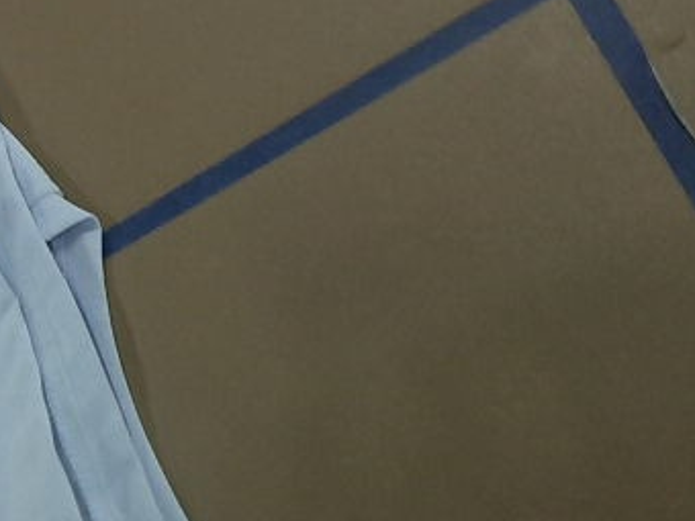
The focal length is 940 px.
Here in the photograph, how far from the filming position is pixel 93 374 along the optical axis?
11.49 inches

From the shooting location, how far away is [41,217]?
0.317 metres

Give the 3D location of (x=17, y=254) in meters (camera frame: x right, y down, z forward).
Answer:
(-0.112, -0.002, 0.317)

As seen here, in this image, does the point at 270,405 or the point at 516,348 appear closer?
the point at 516,348

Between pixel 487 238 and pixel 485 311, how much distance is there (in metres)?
0.021

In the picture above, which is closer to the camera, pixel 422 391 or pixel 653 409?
pixel 653 409

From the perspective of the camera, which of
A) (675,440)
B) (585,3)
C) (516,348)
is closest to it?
(675,440)

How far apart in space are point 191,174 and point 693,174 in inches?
5.97

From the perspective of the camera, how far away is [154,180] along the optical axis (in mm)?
310

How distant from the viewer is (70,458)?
0.288 meters

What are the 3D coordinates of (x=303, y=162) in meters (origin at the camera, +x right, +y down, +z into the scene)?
(-0.014, -0.030, 0.289)

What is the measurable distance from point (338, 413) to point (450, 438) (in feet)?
0.108

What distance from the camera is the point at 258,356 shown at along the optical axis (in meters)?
0.276

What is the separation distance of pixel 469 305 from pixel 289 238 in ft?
0.199

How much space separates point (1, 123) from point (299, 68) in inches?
4.79

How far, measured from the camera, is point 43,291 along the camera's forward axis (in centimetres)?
30.8

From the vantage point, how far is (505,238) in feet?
0.841

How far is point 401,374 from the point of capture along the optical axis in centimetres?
25.7

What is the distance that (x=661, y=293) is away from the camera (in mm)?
237

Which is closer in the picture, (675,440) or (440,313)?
(675,440)

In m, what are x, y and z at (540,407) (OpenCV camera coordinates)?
(0.049, 0.037, 0.240)

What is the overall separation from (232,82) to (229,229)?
0.168 ft

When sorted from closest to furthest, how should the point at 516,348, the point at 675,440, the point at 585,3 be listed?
the point at 675,440 < the point at 516,348 < the point at 585,3
